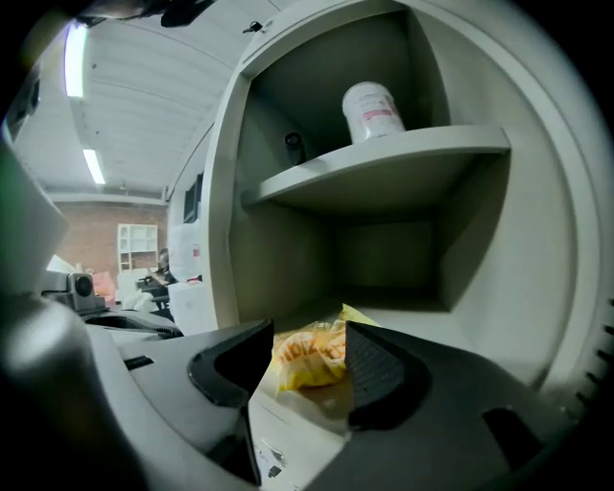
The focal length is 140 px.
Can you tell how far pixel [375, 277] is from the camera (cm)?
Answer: 41.8 cm.
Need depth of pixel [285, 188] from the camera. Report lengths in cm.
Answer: 14.5 cm.
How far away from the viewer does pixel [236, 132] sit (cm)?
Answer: 14.3 cm.
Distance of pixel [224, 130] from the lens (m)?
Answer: 0.131 m.
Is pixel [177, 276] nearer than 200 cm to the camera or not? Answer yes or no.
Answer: Yes.
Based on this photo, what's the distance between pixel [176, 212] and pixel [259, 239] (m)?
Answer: 3.740 m.
